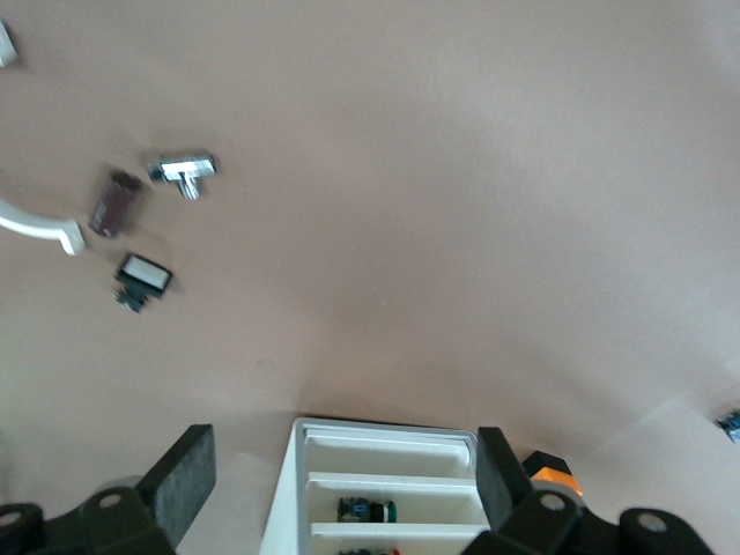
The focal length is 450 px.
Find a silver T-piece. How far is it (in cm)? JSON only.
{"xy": [185, 174], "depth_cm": 41.5}
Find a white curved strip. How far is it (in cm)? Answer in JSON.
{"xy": [41, 226], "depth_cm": 43.2}
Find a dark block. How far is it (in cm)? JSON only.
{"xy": [113, 202], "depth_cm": 41.7}
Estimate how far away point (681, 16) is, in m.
0.406
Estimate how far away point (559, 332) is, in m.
0.607
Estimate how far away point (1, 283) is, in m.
0.474
